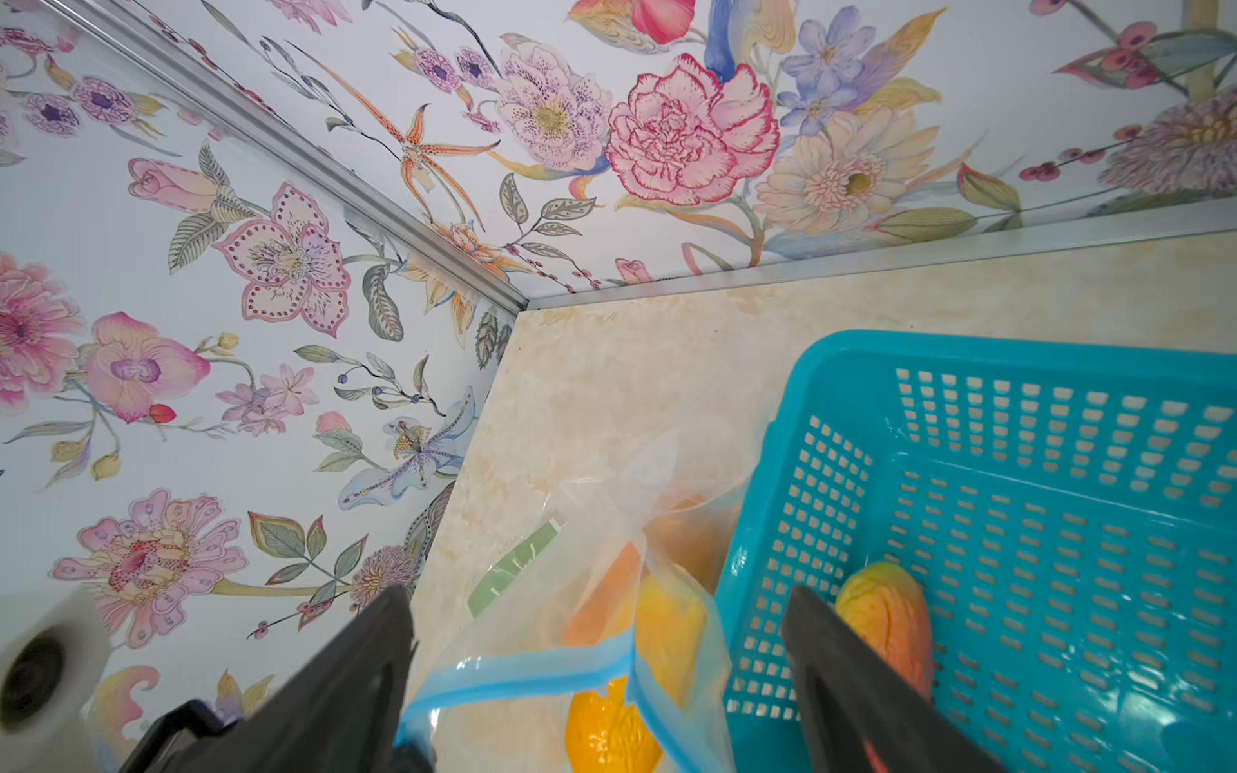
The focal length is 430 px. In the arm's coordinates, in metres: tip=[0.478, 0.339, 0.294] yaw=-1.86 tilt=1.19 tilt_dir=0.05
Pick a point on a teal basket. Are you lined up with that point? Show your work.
Teal basket: pixel (1020, 468)
Where the gripper would land if lowered vertically: (883, 667)
Offset right in the picture ≈ 0.104 m
Offset up in the picture ≈ 0.090 m
Picture right, in the arm's axes = (cos(yaw), sin(yaw)) = (cos(-1.86), sin(-1.86)) = (-0.285, -0.958)
Picture up, in the arm's axes = (-sin(yaw), cos(yaw)) = (0.958, -0.285)
Move = offset right · picture right + offset up · picture up = 0.104 · (-0.285, -0.958) + 0.090 · (0.958, -0.285) = (0.057, -0.125) m
Goal = tip + move = (0.478, 0.339) + (0.057, -0.125) = (0.535, 0.214) m
Distance to move = √(0.057² + (-0.125)²) = 0.137 m
Lined up (within 0.02 m)? 0.137 ≥ 0.02, so no
